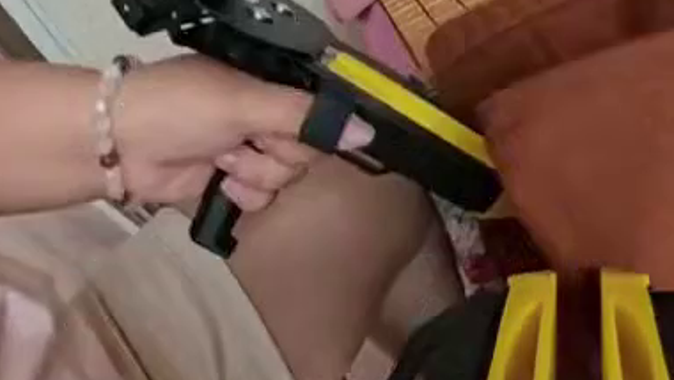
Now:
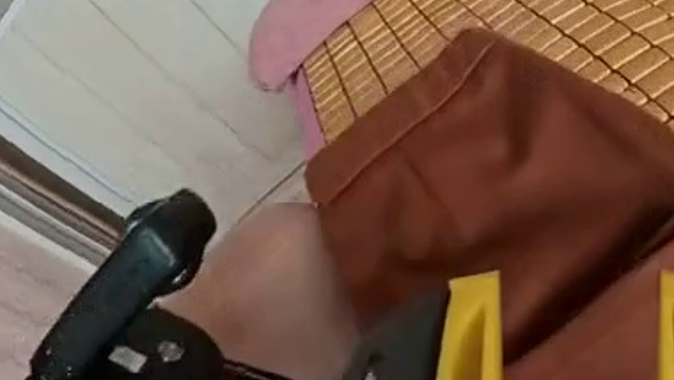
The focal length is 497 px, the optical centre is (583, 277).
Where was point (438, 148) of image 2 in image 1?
[560, 32]
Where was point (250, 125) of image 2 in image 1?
hidden
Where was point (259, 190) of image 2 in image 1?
hidden
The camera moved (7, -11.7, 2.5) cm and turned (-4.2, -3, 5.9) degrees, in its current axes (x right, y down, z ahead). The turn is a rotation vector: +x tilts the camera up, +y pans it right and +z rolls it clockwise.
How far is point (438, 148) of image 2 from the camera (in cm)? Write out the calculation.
Match in image 1: (560, 32)
Lens distortion: too large to triangulate
Estimated depth ≈ 29.1 cm
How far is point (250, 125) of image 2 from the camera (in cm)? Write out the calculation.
Match in image 1: hidden, so can't triangulate
Estimated depth ≈ 104.9 cm
